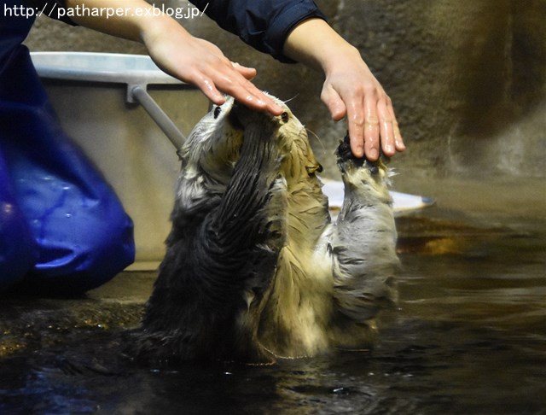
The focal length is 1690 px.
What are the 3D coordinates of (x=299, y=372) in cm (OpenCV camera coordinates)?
(7, 40, 409)

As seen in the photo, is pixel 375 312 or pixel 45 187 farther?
pixel 45 187

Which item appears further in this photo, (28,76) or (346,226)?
(28,76)

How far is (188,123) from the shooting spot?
6235mm

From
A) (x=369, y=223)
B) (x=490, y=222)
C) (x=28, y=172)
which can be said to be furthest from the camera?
(x=490, y=222)

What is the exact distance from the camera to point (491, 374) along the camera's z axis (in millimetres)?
4088

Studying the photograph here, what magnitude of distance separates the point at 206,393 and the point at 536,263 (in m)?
3.12

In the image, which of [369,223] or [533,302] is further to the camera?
[533,302]

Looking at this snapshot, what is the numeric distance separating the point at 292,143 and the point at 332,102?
0.58 feet

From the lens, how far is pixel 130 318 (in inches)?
201

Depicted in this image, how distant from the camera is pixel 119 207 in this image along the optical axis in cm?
542

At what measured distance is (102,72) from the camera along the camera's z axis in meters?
5.83

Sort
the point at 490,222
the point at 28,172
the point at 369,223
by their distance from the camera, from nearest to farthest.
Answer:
the point at 369,223, the point at 28,172, the point at 490,222

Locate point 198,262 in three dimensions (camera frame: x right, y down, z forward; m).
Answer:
(-0.18, 0.13, 4.12)

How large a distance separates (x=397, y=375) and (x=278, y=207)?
51 cm

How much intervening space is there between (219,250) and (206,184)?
29cm

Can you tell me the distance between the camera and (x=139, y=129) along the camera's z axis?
605cm

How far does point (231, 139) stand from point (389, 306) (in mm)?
589

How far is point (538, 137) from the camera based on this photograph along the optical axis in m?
11.9

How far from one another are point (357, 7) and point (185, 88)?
17.2 ft

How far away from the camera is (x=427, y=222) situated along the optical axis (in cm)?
814

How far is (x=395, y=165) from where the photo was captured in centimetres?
1150

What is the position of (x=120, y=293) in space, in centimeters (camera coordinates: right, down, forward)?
(-50, 28, 556)
